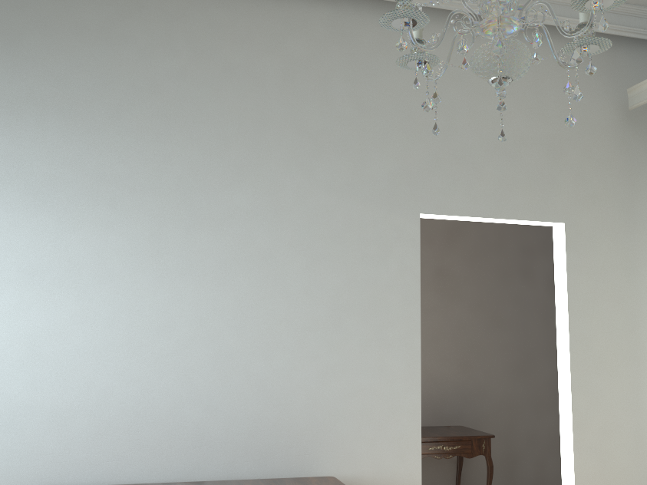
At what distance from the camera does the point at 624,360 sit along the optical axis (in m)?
3.92

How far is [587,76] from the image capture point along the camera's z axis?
4.11 m

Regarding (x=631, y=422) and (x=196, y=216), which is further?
(x=631, y=422)

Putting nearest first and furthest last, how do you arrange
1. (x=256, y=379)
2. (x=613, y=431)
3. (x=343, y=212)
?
(x=256, y=379) < (x=343, y=212) < (x=613, y=431)

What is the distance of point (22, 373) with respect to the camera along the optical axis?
122 inches

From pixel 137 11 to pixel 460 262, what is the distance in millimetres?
3202

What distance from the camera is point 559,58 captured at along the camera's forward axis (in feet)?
5.83

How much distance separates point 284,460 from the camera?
335 centimetres

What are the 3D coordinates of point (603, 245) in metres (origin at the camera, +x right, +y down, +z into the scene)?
(1.65, 0.02, 3.99)

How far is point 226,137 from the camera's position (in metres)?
3.49

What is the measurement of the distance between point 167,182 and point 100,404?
110cm

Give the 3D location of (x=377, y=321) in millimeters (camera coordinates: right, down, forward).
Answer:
(286, 412, 3570)

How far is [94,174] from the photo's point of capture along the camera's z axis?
130 inches

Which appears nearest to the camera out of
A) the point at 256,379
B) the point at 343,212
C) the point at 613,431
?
the point at 256,379

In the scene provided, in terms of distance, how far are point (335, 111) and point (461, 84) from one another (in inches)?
31.0

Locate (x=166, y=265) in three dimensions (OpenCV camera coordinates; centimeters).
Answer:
(-76, 11, 333)

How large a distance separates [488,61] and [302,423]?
2.25m

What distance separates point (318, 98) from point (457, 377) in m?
2.75

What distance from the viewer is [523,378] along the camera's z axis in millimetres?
5528

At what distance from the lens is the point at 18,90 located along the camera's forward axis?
3260 millimetres

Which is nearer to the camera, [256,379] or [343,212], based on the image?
[256,379]

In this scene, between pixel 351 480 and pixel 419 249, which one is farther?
pixel 419 249

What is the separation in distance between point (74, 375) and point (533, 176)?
268 centimetres
